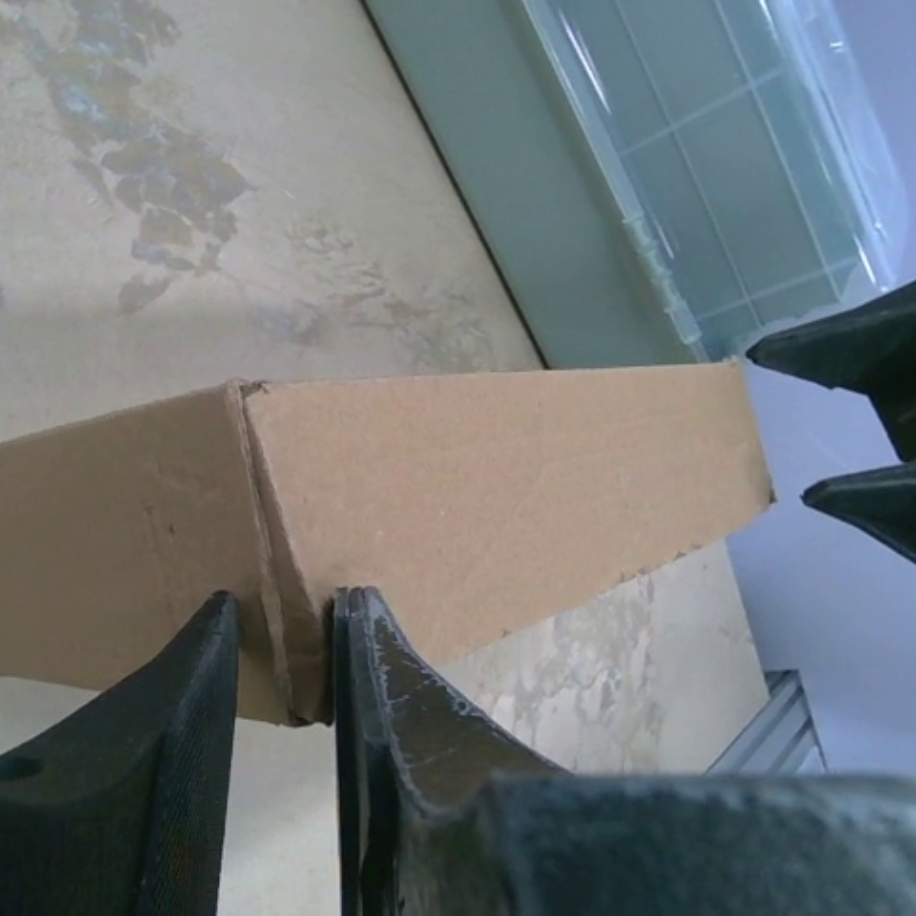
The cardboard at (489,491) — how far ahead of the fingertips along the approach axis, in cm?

3.7 cm

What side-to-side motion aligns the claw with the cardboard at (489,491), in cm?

Right 4.1 cm

